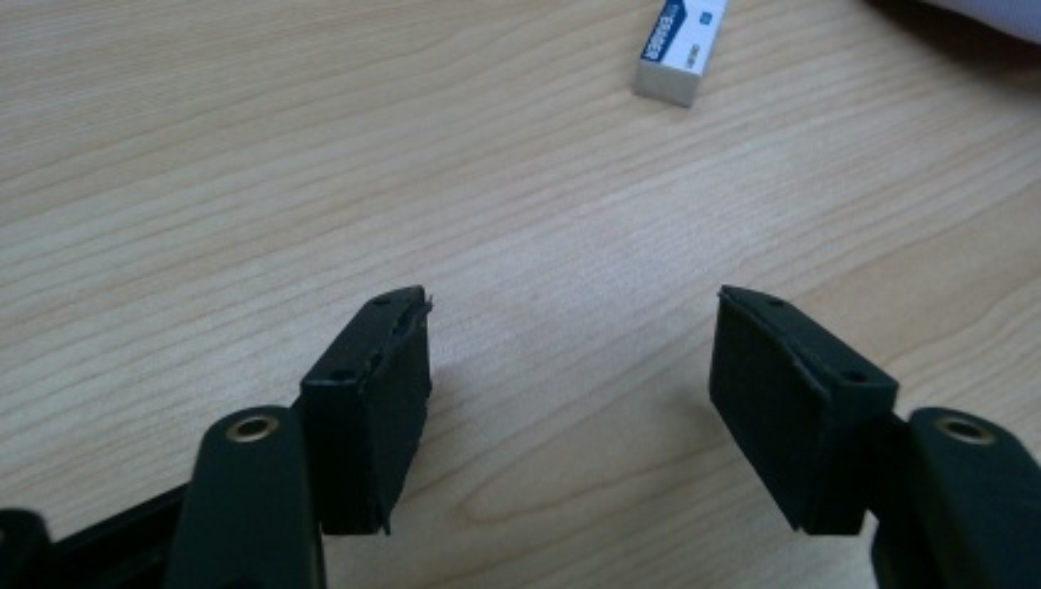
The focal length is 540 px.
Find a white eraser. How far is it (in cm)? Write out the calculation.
Location: (678, 50)
Opposite edges: (649, 36), (708, 56)
Span in pixels = sqrt((708 - 649)^2 + (56 - 36)^2) = 62 px
Physical span: about 1.7 cm
Distance from the camera = focal length * physical span / span in pixels = 540 * 1.7 / 62 = 14.8 cm
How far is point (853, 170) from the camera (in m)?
0.143
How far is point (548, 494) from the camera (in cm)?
10.2
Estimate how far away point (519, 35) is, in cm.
16.7
